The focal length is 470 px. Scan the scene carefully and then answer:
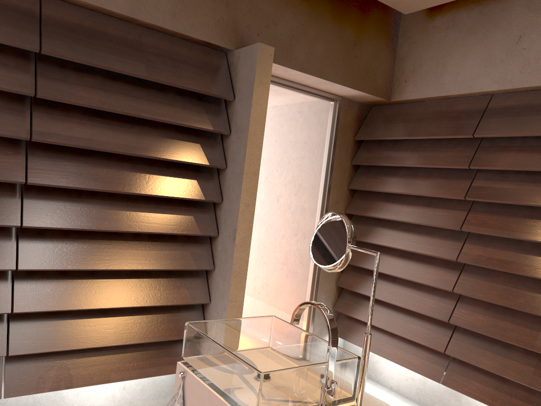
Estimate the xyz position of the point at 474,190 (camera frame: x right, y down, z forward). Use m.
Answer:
(1.22, -0.07, 2.81)

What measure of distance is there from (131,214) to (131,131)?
0.41m

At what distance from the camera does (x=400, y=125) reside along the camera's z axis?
3327 millimetres

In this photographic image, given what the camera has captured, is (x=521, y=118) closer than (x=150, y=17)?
No

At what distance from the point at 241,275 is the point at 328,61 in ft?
4.99

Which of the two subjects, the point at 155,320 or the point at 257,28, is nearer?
the point at 155,320

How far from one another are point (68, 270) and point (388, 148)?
7.55 ft

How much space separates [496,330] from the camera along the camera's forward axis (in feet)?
8.61

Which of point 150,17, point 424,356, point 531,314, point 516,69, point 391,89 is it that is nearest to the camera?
point 150,17

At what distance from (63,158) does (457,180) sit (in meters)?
2.27

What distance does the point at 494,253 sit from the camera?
8.85 feet

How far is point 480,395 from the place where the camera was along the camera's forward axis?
266cm

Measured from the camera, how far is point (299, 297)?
3.48 metres

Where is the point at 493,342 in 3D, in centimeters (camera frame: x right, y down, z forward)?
(128, 80, 269)

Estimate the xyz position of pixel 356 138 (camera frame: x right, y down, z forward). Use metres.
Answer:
(0.66, -0.49, 3.58)

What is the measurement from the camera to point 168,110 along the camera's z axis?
2.40 meters

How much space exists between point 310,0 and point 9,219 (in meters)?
2.13

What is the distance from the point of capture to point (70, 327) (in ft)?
7.31

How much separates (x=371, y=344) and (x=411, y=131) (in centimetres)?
152

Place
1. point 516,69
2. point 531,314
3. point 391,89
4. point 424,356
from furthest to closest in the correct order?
point 391,89
point 424,356
point 516,69
point 531,314

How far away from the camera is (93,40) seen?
2188 mm

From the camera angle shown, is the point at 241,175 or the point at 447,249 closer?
the point at 241,175

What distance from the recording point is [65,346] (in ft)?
7.16
